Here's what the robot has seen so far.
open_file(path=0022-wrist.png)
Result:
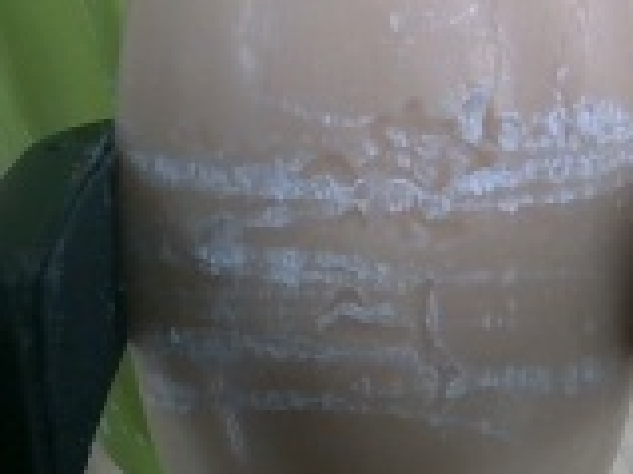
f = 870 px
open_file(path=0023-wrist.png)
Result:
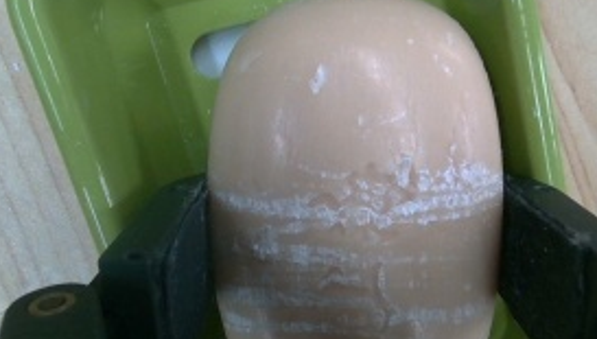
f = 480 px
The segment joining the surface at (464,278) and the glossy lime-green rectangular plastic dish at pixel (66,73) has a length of 0.075 m.
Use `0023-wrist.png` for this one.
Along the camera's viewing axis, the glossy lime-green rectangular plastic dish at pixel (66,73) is 0.084 m out.
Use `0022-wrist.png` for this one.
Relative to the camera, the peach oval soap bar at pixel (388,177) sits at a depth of 0.072 m.
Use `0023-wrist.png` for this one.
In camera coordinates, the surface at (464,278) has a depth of 0.074 m.
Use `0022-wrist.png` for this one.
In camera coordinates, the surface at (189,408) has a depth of 0.082 m.
